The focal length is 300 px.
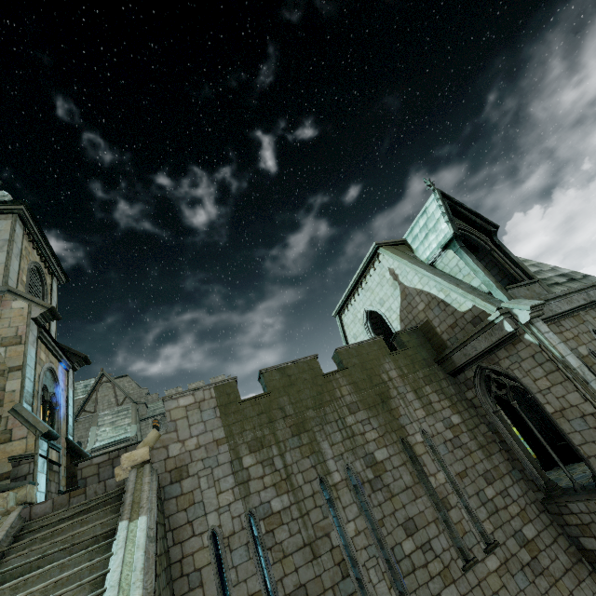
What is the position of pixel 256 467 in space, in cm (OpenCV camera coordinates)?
(-122, 499, 875)

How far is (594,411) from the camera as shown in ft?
27.6

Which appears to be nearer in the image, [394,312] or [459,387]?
[459,387]

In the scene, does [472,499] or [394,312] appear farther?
[394,312]

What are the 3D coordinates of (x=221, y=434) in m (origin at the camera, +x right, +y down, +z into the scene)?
(-2.34, 4.15, 9.06)

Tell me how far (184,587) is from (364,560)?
4582 mm

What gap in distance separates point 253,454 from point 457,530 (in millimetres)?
6588

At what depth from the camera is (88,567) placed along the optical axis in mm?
5344

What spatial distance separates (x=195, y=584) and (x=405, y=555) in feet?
18.4

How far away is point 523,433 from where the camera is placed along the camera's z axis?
654 inches

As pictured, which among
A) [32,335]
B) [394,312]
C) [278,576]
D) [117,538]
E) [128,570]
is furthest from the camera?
[394,312]

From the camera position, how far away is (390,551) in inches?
326

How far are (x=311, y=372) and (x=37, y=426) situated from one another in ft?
28.7

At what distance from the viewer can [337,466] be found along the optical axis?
930 centimetres

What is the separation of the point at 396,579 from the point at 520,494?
537 cm

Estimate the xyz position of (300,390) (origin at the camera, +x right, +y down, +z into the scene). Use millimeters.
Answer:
(82, 3267, 10508)

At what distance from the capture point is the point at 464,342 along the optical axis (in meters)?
11.3

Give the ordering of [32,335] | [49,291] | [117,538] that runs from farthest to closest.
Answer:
1. [49,291]
2. [32,335]
3. [117,538]

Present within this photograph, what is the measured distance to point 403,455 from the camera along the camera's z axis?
999 cm

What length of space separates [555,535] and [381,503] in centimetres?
592

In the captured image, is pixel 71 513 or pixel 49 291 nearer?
pixel 71 513

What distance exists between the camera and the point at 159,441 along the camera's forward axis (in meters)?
8.56

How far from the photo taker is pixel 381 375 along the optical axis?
1167cm
